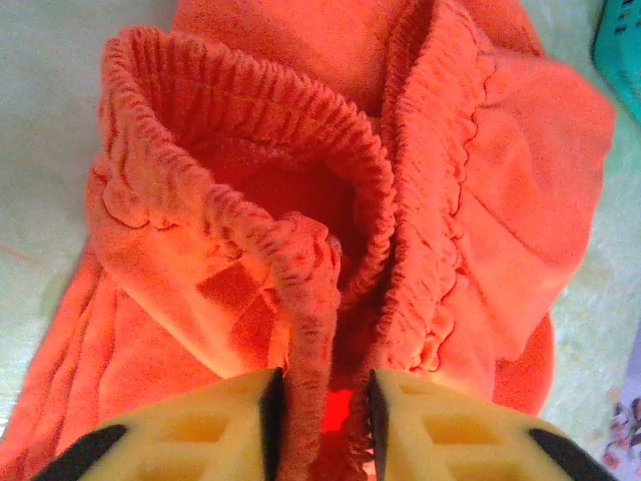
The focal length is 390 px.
the gathered elastic waistband at pixel [301, 260] camera distance: 7.2 centimeters.
the gathered elastic waistband at pixel [301, 260] ↔ the point at [13, 260] distance: 9.8 centimeters.
the point at [13, 260] z distance from camera: 11.5 centimeters.
